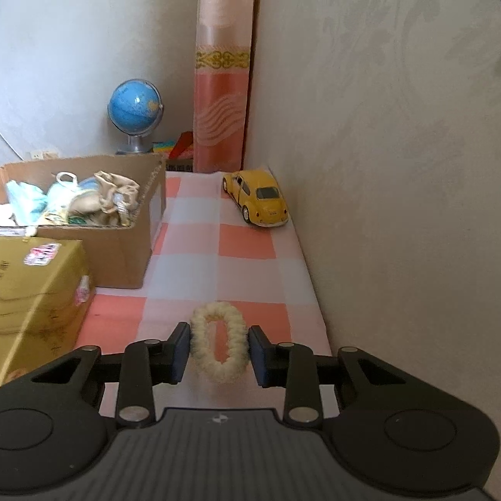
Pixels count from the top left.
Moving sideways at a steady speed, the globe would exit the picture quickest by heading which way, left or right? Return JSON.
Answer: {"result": "left"}
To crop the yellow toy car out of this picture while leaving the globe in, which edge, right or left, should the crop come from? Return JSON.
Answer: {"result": "right"}
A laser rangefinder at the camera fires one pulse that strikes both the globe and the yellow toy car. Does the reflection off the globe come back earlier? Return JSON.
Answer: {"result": "no"}
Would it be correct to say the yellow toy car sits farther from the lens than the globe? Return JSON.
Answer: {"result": "no"}
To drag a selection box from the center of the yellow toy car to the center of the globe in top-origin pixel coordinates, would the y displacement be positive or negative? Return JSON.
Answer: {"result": "negative"}
